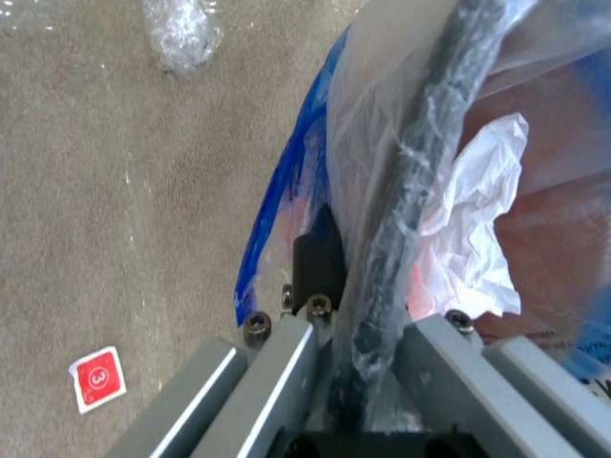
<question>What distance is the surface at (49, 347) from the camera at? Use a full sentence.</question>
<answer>From where the picture was taken, the surface at (49, 347) is about 356 millimeters away.</answer>
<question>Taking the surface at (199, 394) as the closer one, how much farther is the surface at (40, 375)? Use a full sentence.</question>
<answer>The extra depth of the surface at (40, 375) over the surface at (199, 394) is 280 millimeters.</answer>
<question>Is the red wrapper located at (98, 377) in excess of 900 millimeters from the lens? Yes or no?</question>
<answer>no</answer>
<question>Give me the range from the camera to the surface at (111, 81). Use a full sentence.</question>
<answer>The distance from the camera to the surface at (111, 81) comes out to 367 millimeters.</answer>
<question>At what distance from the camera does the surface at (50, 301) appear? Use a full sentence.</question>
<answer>From where the picture was taken, the surface at (50, 301) is about 355 millimeters away.</answer>
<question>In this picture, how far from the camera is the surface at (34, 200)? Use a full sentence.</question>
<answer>From the viewpoint of this photo, the surface at (34, 200) is 346 millimeters away.</answer>
